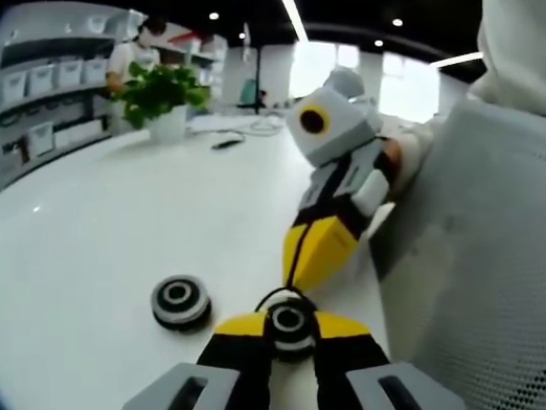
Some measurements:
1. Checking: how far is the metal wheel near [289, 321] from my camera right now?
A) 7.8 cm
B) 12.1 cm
B
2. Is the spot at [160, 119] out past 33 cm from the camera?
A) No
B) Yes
B
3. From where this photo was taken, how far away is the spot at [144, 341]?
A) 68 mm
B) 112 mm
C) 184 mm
B
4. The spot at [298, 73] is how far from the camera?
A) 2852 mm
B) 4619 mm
B
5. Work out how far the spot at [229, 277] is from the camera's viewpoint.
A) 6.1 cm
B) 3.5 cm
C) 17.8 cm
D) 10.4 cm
C
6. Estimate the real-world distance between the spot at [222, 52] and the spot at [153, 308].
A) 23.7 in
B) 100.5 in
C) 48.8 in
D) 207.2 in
D
